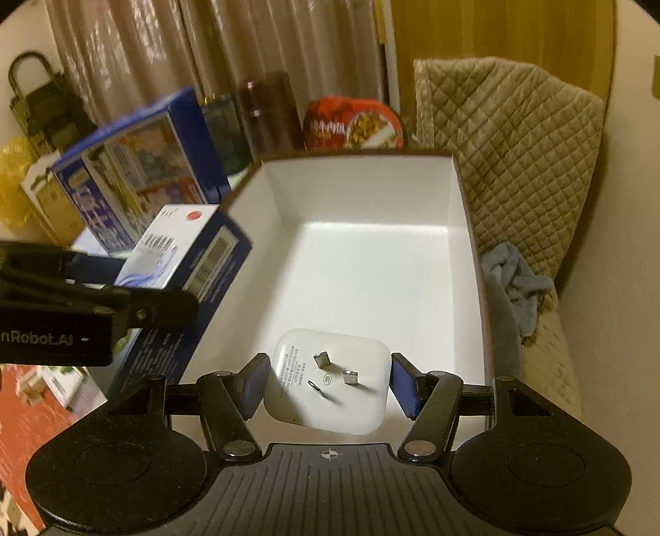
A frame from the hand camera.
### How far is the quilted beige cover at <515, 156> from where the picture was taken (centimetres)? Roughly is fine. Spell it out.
forty-nine centimetres

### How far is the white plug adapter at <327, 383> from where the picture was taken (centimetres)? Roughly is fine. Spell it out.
twelve centimetres

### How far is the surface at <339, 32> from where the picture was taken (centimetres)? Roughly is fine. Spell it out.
one hundred centimetres

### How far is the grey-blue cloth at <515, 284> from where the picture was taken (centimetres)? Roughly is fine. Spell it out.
fifty-six centimetres

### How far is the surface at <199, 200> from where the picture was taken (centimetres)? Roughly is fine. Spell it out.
forty-two centimetres

